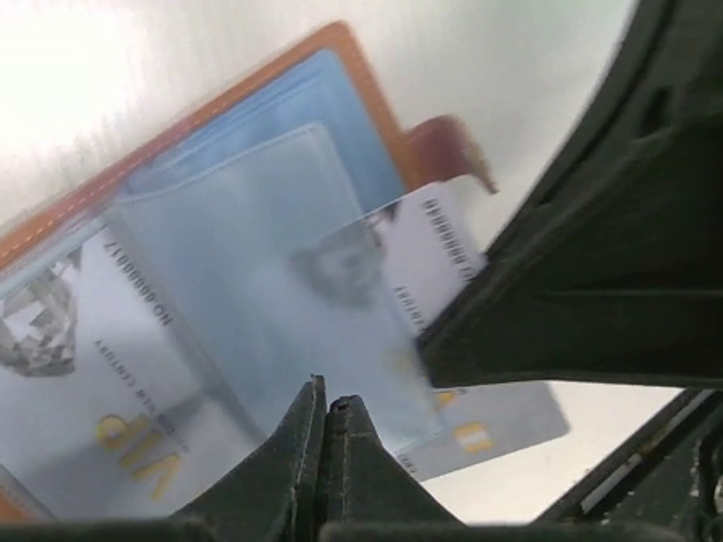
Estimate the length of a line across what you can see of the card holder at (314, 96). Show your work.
True span ≈ 7.6 cm
Edge pixels: (74, 192), (237, 443)
Apparent span = √((237 - 74)² + (443 - 192)²) = 299 px
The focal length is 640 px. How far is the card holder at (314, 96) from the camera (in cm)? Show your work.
Distance from the camera = focal length · true span / apparent span = 640 · 7.6 / 299 = 16.3 cm
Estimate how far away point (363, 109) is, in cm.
18.5
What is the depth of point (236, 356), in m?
0.161
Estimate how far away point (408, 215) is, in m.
0.142
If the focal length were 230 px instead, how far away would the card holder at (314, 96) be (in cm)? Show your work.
Distance from the camera = focal length · true span / apparent span = 230 · 7.6 / 299 = 5.8 cm
